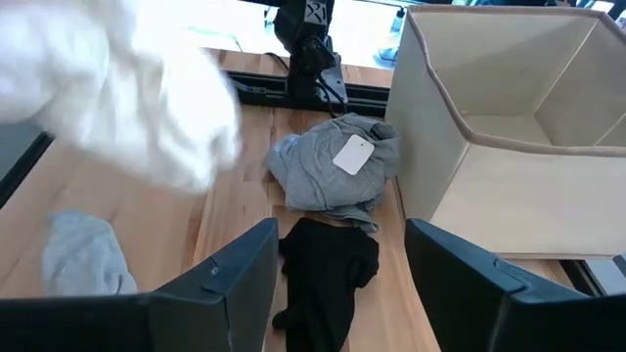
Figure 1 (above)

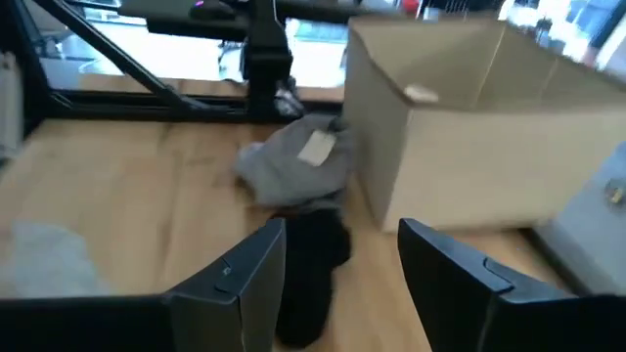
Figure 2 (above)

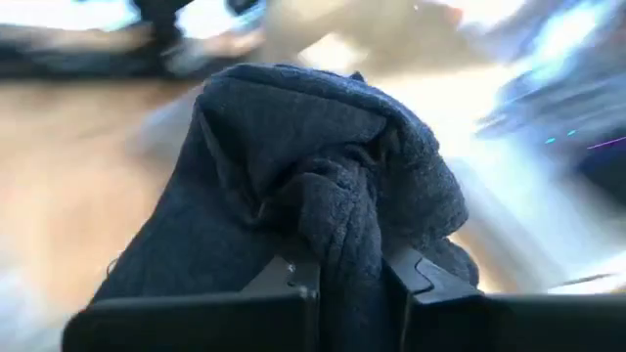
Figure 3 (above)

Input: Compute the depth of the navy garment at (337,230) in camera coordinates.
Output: about 8.2 cm
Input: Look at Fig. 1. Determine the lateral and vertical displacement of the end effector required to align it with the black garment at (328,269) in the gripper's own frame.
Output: left 0.2 cm, down 14.8 cm
